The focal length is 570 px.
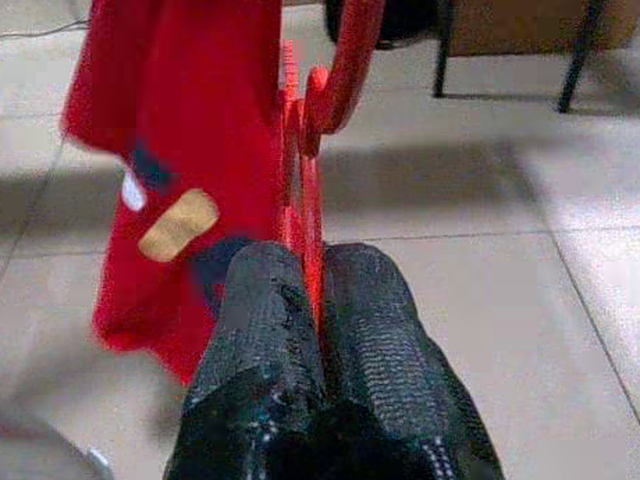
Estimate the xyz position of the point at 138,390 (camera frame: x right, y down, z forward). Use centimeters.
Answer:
(-29.8, 24.6, 89.2)

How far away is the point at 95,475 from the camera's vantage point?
1.556 feet

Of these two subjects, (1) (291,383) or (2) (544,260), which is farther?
(2) (544,260)

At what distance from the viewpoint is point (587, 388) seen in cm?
87.2

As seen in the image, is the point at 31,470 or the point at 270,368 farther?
the point at 31,470

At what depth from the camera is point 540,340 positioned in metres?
0.93

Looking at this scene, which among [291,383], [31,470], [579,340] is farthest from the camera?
[579,340]

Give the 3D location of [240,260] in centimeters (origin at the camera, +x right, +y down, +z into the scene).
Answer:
(-1.2, 0.3, 8.3)

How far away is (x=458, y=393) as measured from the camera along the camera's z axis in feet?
0.21

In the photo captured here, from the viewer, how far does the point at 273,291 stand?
7.3 centimetres

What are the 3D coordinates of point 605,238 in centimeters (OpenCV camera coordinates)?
(50.7, -0.2, 105.0)

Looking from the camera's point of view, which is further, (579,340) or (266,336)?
(579,340)

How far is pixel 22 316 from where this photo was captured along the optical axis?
100.7 centimetres

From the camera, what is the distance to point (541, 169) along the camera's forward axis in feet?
3.87

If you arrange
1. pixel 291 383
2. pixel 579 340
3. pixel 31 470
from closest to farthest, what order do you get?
pixel 291 383
pixel 31 470
pixel 579 340

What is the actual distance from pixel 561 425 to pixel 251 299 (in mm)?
881

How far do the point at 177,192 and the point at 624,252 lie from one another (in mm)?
931

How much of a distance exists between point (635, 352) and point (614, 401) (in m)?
0.10

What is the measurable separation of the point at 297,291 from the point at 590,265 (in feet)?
3.45

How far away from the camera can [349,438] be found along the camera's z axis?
0.06 meters

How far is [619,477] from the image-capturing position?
785mm

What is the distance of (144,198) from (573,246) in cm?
90.0

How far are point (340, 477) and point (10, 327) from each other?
3.621 ft
